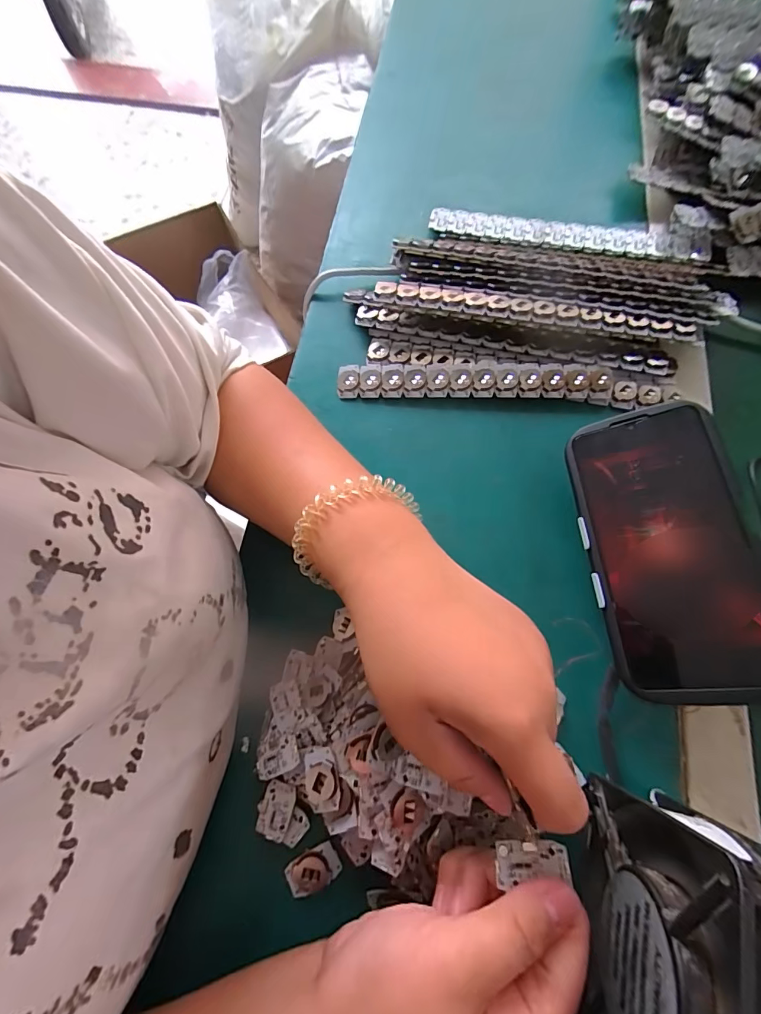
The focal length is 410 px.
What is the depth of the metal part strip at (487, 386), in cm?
33.4
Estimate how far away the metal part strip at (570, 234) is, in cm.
39.1
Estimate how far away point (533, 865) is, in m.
0.17
